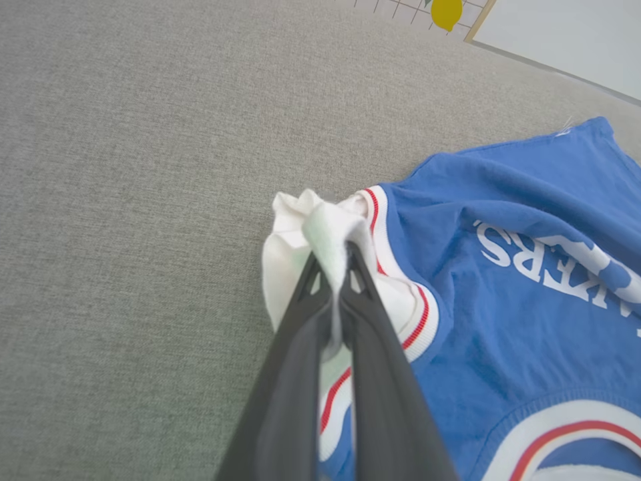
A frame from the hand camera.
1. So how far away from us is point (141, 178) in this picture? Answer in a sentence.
It's about 173 millimetres away.
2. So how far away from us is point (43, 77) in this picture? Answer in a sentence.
It's about 189 millimetres away.
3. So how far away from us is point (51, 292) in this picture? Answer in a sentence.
It's about 142 millimetres away.
